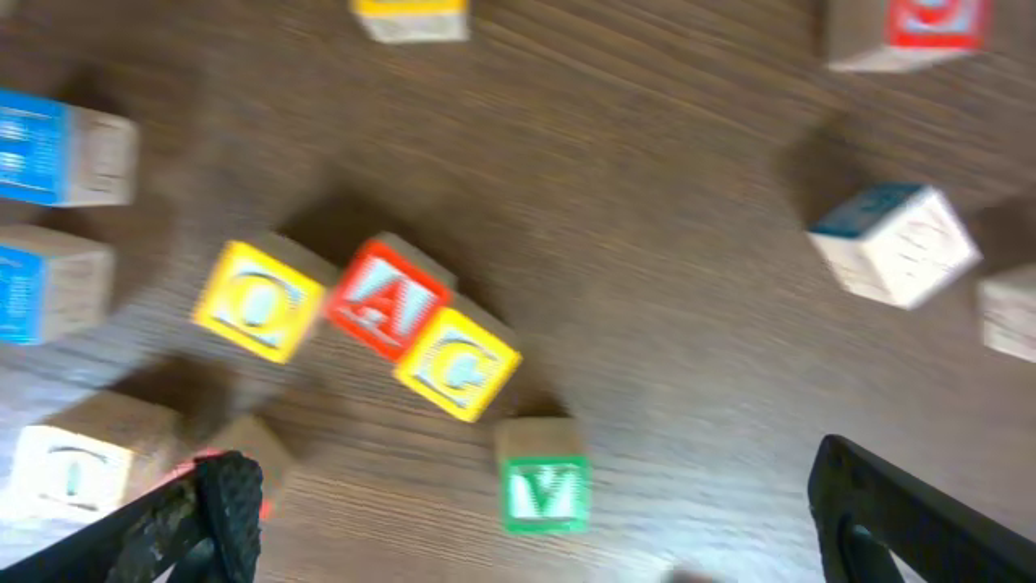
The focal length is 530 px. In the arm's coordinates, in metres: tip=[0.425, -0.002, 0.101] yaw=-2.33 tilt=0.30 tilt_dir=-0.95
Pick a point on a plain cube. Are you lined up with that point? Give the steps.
Plain cube: at (894, 243)
Going straight down, the gripper lands at: (502, 355)
Error right in the image ≈ 0.131 m
Error up in the image ≈ 0.038 m
Image right, in the arm's axes = (cos(yaw), sin(yaw)) = (cos(-2.33), sin(-2.33)) = (-0.688, -0.725)
Image up, in the arm's axes = (-sin(yaw), cos(yaw)) = (0.725, -0.688)
Move = error right × image right + error up × image up = 0.131 × (-0.688, -0.725) + 0.038 × (0.725, -0.688) = (-0.063, -0.121) m
Target = tip + move = (0.425, -0.002) + (-0.063, -0.121) = (0.362, -0.123) m
Length of the move = √((-0.063)² + (-0.121)²) = 0.136 m
Lined up (within 0.02 m)? 0.136 ≥ 0.02, so no
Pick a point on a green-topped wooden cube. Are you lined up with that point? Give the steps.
Green-topped wooden cube: at (541, 452)
Going straight down, the gripper lands at: (502, 355)
Error right in the image ≈ 0.014 m
Error up in the image ≈ -0.036 m
Image right, in the arm's axes = (cos(yaw), sin(yaw)) = (cos(-2.33), sin(-2.33)) = (-0.688, -0.725)
Image up, in the arm's axes = (-sin(yaw), cos(yaw)) = (0.725, -0.688)
Move = error right × image right + error up × image up = 0.014 × (-0.688, -0.725) + (-0.036) × (0.725, -0.688) = (-0.036, 0.015) m
Target = tip + move = (0.425, -0.002) + (-0.036, 0.015) = (0.389, 0.013) m
Length of the move = √((-0.036)² + 0.015²) = 0.039 m
Lined up (within 0.02 m)? 0.039 ≥ 0.02, so no
